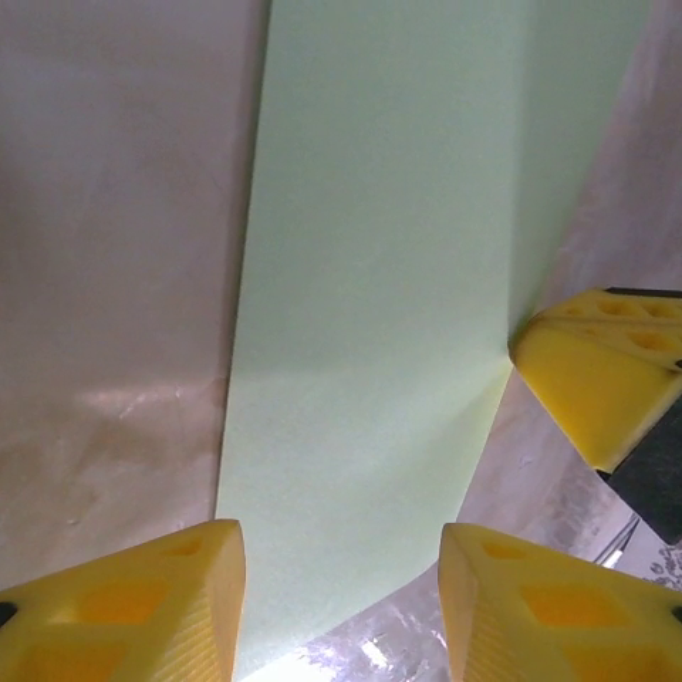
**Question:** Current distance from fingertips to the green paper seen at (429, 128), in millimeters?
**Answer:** 77 millimeters.

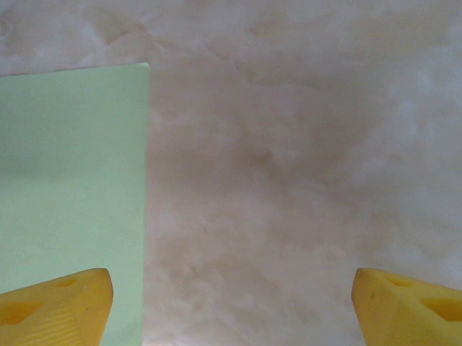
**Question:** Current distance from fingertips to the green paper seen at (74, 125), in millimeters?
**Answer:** 175 millimeters.

